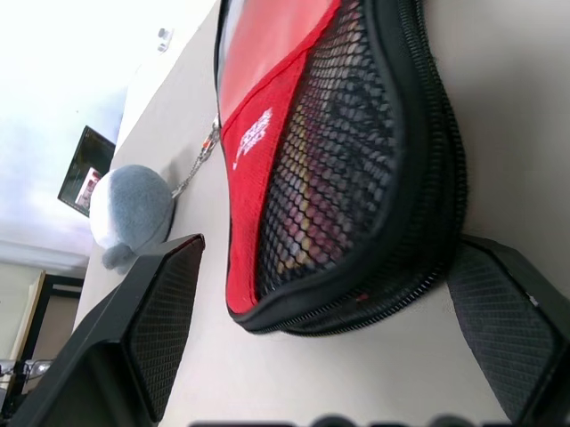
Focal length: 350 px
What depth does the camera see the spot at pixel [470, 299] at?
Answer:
3.3 inches
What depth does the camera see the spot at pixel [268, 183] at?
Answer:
5.0 inches
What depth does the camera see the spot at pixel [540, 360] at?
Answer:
2.5 inches
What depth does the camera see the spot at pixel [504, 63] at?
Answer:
4.3 inches
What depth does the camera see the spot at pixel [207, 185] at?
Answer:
10.6 inches
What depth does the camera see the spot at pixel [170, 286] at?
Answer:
3.0 inches
